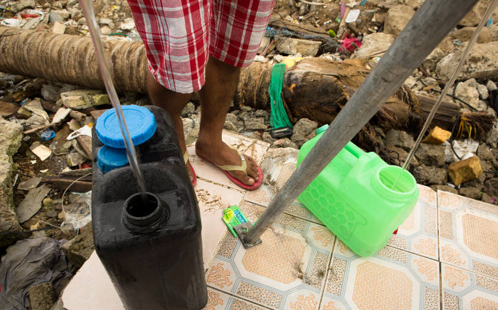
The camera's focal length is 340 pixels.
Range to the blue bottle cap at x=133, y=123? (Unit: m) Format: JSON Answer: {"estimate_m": 0.631}
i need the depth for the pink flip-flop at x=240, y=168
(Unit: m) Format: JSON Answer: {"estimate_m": 0.997}
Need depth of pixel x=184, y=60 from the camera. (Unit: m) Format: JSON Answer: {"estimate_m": 0.695}
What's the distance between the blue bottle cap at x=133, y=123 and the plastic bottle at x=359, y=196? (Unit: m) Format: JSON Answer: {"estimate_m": 0.528}
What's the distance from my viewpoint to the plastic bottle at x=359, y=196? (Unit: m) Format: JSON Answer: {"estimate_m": 0.800}
